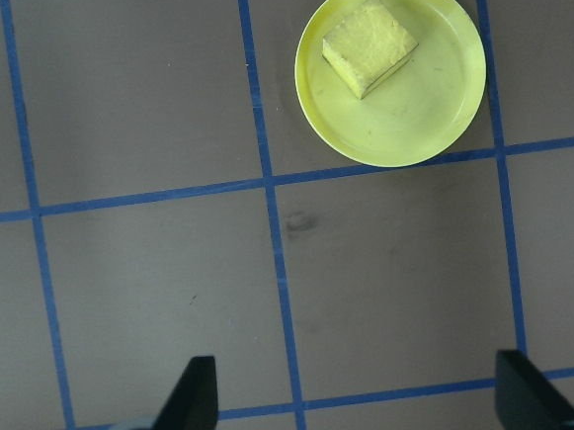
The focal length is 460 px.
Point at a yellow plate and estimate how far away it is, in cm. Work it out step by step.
Position in the image: (407, 121)
Endpoints: (294, 71), (484, 71)
Size in the image = 484 - 294 = 190 px
True size: about 18.5 cm
Depth = focal length * true size / size in the image = 460 * 18.5 / 190 = 44.8 cm
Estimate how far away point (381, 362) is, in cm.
47.4
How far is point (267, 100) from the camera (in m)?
0.463
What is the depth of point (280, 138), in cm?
46.5
